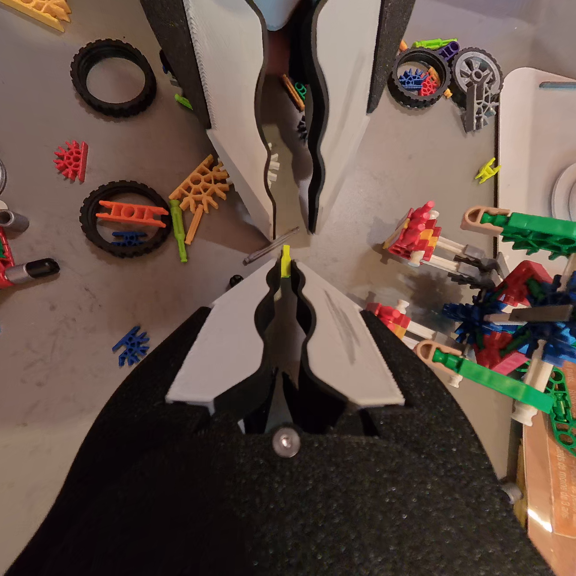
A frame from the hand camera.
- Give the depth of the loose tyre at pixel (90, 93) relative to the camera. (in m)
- 0.140 m
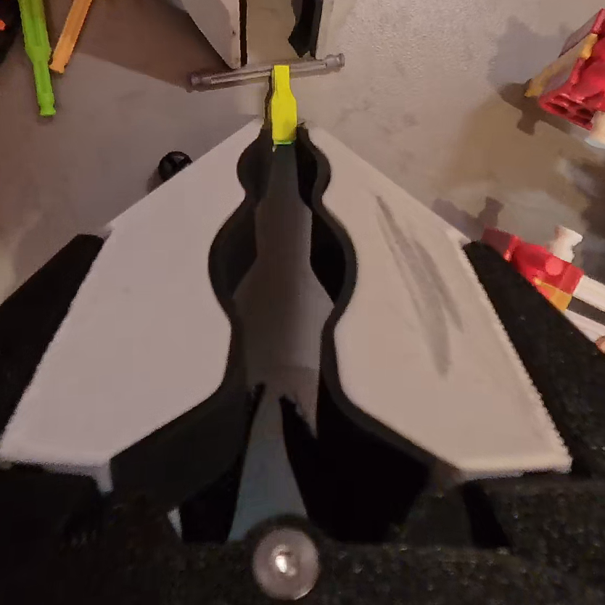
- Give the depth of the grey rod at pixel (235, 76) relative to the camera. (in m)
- 0.142 m
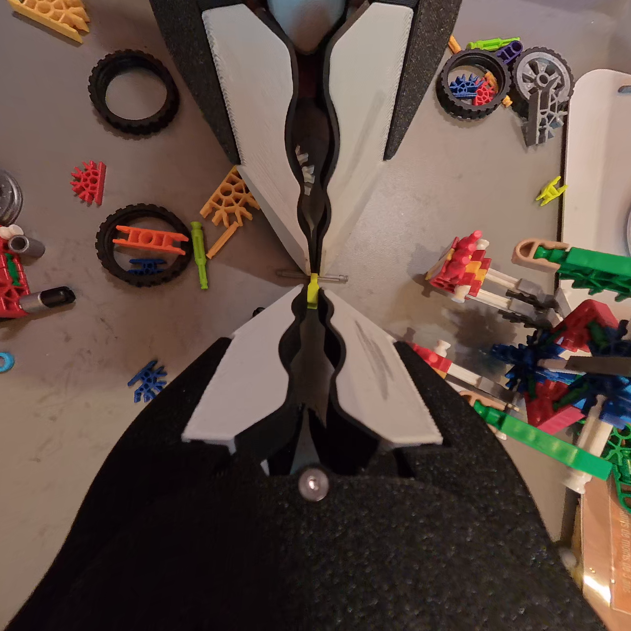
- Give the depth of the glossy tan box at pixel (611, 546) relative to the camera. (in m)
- 0.145 m
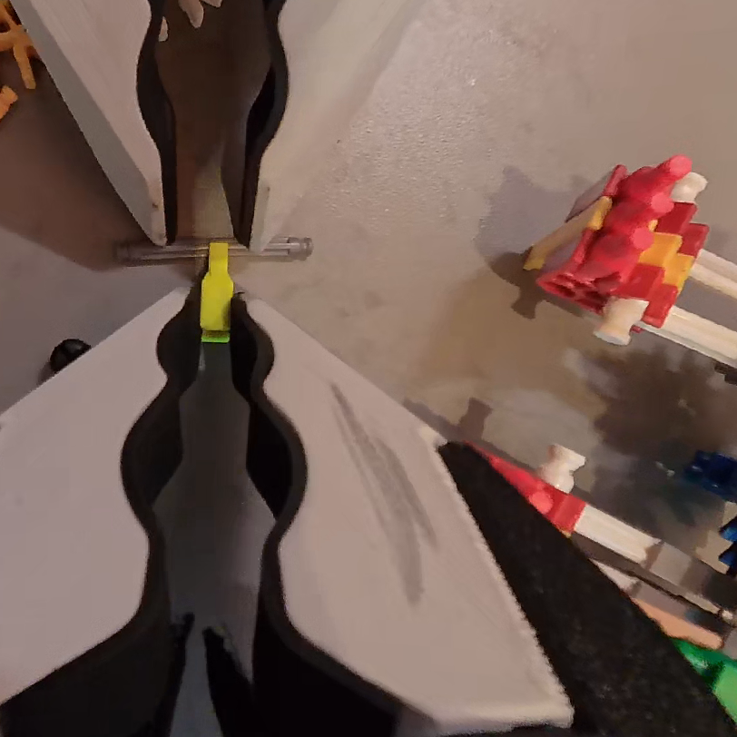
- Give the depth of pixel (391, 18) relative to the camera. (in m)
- 0.110 m
